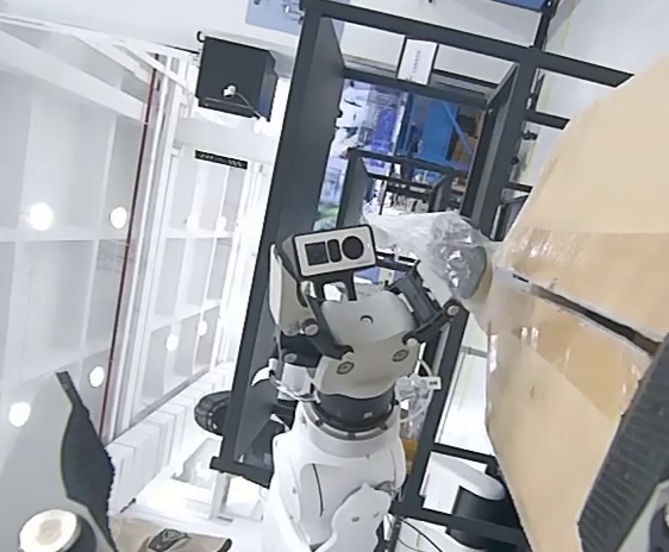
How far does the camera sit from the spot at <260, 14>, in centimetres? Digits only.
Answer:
338.3
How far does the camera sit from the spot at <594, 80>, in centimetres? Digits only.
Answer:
81.2
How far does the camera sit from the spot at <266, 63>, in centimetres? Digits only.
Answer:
337.8
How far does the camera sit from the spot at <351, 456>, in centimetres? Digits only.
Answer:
43.0
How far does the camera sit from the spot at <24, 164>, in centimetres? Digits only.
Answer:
436.0
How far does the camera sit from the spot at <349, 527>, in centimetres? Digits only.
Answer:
45.5
